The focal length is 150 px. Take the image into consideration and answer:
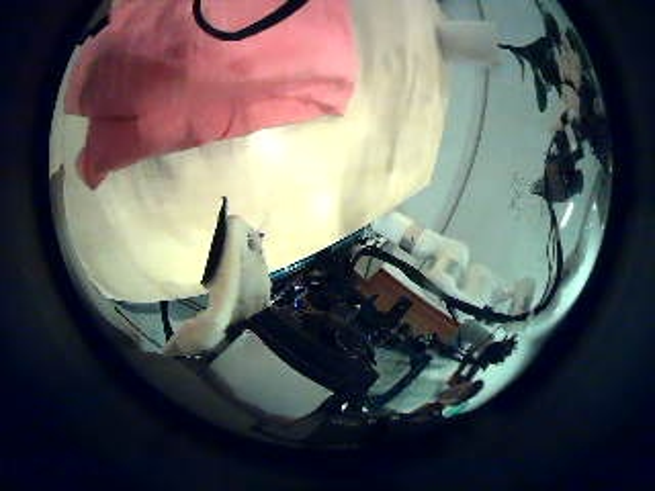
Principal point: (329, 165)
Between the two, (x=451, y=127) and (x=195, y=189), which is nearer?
(x=195, y=189)

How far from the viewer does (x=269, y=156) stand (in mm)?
176

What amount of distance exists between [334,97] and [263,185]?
13.8 centimetres

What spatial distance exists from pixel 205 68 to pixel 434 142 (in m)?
0.683

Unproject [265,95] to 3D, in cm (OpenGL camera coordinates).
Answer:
(-6.1, 6.7, -13.2)

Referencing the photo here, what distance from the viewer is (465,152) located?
2.655 ft

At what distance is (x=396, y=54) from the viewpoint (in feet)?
0.820

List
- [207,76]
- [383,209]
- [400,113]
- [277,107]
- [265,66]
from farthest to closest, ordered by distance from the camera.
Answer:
[383,209], [400,113], [277,107], [265,66], [207,76]

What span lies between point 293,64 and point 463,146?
1.147 metres

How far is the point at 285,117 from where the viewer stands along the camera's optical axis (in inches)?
6.19

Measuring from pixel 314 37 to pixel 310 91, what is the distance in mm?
56

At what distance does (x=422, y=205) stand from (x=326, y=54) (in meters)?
1.322

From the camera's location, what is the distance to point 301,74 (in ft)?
0.445

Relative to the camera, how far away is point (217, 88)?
0.102 metres

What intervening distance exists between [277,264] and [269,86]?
280 millimetres

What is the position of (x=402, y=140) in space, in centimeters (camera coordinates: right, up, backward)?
(17.7, 6.3, -35.7)

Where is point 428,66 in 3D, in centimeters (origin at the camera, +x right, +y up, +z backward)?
(28.4, 28.5, -34.6)

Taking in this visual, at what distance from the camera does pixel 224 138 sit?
0.414 feet

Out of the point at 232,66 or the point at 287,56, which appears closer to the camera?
the point at 232,66

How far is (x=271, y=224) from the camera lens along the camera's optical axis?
20.8 cm

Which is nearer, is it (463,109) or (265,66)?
(265,66)

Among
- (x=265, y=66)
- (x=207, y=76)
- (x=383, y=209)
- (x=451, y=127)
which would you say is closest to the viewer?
(x=207, y=76)

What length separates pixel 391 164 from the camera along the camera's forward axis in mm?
362
